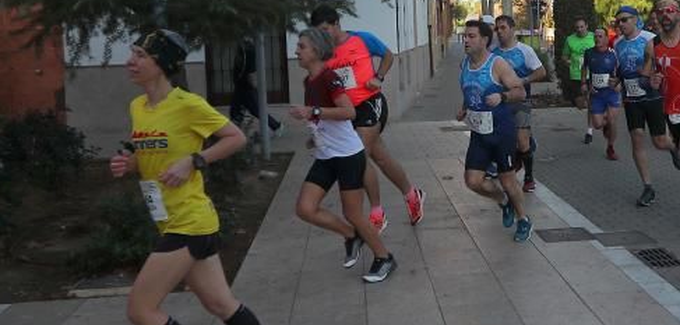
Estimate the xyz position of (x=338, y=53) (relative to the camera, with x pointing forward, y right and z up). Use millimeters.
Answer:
(7143, -9, 737)

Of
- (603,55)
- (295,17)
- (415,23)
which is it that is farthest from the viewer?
(415,23)

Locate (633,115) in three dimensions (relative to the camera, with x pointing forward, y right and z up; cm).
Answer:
(927, 259, 42)

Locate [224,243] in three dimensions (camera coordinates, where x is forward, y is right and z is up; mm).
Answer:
(8330, -916, -641)

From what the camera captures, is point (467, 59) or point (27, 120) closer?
point (467, 59)

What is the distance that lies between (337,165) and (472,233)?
204cm

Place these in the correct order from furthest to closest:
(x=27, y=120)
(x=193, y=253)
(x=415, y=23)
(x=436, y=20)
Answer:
(x=436, y=20)
(x=415, y=23)
(x=27, y=120)
(x=193, y=253)

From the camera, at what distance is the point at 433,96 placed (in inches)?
1082

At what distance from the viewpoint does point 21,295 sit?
7.21 meters

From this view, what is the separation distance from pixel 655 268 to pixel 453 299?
1.51 m

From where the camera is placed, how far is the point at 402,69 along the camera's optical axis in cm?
2282

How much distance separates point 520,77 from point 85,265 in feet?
12.7

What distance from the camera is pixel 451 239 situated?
808cm

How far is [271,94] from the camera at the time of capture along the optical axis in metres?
15.8

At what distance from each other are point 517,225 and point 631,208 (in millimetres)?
1858

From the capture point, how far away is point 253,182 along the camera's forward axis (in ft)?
37.9

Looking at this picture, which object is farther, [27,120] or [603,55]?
[603,55]

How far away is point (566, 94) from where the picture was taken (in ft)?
67.0

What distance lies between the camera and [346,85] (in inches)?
280

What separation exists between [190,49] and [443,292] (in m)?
2.55

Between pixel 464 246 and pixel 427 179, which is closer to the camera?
pixel 464 246

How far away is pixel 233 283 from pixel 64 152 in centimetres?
369

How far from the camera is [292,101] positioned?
1556 centimetres
